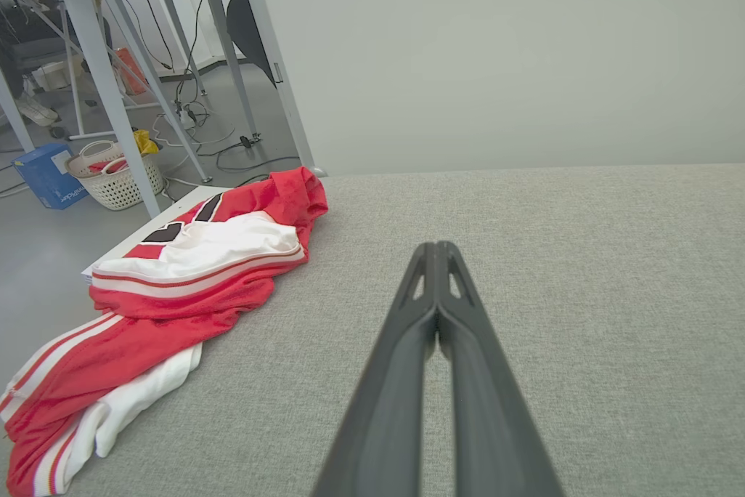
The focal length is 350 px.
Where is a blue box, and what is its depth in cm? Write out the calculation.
Location: (56, 187)
Opposite edges: (37, 148), (66, 206)
Apparent size = sqrt((66 - 37)^2 + (206 - 148)^2) = 65 px
Actual size ≈ 21.5 cm
Depth = focal length * actual size / apparent size = 350 * 21.5 / 65 = 115.8 cm
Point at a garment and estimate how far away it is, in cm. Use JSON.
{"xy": [172, 293], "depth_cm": 26.3}
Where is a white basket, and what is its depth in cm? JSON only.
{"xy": [111, 187], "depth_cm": 114.3}
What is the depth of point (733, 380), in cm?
21.1
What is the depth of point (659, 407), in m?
0.205
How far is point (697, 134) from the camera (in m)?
0.604
